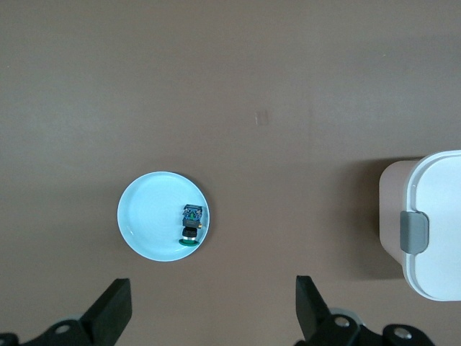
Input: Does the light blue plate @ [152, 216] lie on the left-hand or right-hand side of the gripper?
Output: left
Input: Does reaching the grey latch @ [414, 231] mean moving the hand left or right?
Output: right
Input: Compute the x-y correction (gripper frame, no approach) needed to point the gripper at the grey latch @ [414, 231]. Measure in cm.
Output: right: 28.3 cm and down: 4.3 cm
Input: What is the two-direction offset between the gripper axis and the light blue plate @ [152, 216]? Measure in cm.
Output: left: 15.6 cm and down: 5.7 cm
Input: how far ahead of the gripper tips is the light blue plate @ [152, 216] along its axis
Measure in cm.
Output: approx. 40.6 cm
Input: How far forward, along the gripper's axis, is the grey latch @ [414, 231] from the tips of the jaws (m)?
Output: approx. 0.249 m
